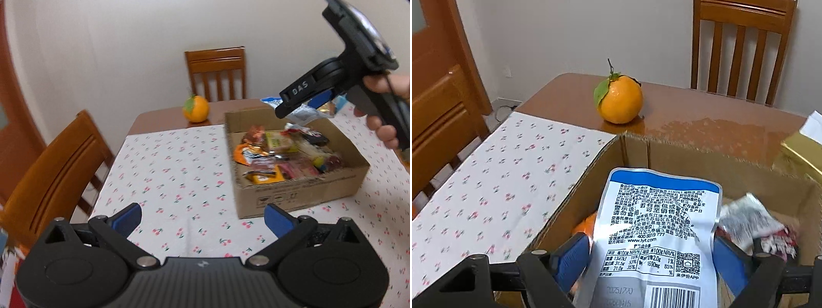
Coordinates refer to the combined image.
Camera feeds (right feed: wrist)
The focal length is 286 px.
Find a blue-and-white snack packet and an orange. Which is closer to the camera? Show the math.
Blue-and-white snack packet: pixel (659, 241), depth ~ 13.9 cm
Orange: pixel (620, 99), depth ~ 44.0 cm
Depths: 13.9 < 44.0
Closer to the camera: blue-and-white snack packet
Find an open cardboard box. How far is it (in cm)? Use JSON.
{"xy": [773, 175], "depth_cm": 30.4}
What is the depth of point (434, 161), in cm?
44.0
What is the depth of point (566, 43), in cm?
134.7
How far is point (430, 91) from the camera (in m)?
0.399
